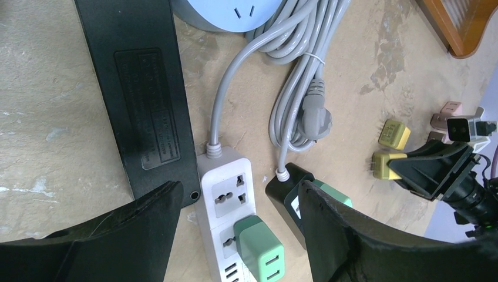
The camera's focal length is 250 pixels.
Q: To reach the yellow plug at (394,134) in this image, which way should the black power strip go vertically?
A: down
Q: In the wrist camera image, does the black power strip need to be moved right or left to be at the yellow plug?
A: right
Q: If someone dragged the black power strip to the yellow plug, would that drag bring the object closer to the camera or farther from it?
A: farther
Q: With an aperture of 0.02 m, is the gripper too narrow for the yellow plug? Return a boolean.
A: true
